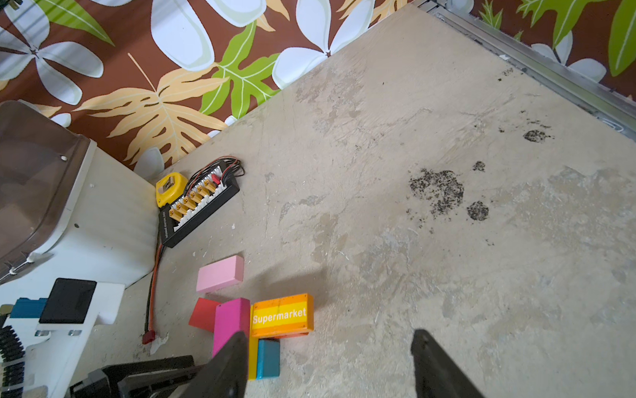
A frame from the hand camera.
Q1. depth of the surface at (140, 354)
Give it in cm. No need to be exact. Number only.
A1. 34

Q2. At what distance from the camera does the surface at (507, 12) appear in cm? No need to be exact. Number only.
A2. 37

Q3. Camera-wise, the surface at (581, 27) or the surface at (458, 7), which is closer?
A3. surface at (581, 27)

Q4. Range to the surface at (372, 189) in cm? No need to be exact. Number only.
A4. 30

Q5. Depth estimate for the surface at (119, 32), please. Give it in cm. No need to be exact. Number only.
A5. 40

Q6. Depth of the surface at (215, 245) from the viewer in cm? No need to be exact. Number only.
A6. 37

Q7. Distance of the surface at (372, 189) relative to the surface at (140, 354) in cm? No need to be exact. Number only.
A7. 36

